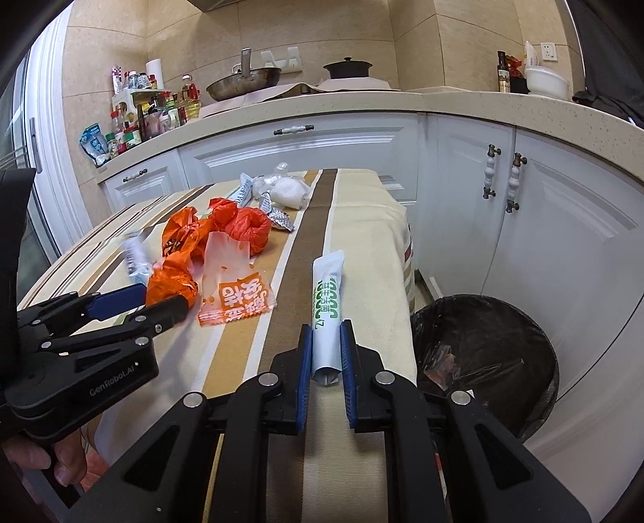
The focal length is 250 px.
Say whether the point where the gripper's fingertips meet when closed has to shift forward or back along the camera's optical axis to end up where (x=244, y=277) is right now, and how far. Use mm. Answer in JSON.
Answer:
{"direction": "forward", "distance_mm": 40}

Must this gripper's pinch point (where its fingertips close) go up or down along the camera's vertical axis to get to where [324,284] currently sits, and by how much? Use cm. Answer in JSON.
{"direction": "up", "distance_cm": 2.8}

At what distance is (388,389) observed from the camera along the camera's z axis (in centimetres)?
7.2

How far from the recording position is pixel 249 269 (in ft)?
0.576

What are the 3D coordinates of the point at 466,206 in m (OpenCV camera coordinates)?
(0.362, -0.164, 0.547)

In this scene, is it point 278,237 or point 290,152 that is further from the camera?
point 290,152

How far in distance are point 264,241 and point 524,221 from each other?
0.448 meters

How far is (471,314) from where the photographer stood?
1.233ft

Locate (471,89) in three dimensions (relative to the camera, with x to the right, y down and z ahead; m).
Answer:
(0.533, -0.660, 0.599)

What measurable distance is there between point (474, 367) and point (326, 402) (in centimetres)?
38.5

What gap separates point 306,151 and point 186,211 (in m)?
0.564

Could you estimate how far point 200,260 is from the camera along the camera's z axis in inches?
8.09

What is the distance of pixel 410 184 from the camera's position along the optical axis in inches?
30.39

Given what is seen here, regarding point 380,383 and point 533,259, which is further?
point 533,259

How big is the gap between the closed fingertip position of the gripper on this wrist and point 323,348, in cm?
1.9

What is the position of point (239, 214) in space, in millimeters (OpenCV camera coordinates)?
(-78, -51, 210)

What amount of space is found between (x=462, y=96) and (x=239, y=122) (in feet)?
1.965

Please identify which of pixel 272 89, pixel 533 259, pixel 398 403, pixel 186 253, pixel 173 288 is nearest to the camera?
pixel 398 403

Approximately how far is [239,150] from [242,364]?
0.718 metres

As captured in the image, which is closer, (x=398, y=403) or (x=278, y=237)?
(x=398, y=403)

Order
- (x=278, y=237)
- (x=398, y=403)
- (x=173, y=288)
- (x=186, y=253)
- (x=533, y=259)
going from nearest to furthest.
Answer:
(x=398, y=403)
(x=173, y=288)
(x=186, y=253)
(x=278, y=237)
(x=533, y=259)

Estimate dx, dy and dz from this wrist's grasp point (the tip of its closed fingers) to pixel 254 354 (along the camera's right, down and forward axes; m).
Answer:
(-0.042, 0.012, 0.005)

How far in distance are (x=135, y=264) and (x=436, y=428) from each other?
26.3cm

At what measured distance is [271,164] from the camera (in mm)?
701

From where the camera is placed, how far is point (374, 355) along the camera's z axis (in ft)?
0.309

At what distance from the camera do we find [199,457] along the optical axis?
0.157 feet

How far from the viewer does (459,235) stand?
610 millimetres
